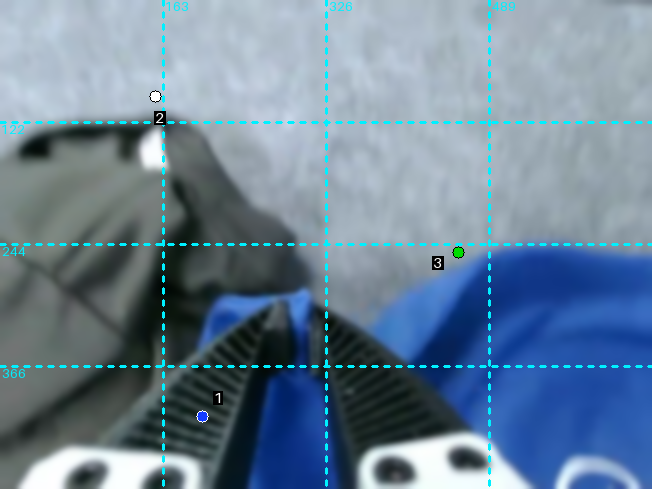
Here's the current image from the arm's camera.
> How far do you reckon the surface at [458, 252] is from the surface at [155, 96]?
Best guess: 14.7 cm.
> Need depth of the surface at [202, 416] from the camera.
Roughly 8.6 cm.
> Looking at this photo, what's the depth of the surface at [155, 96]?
Somewhere near 20.7 cm.
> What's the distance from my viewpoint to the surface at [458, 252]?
18.1 cm from the camera.
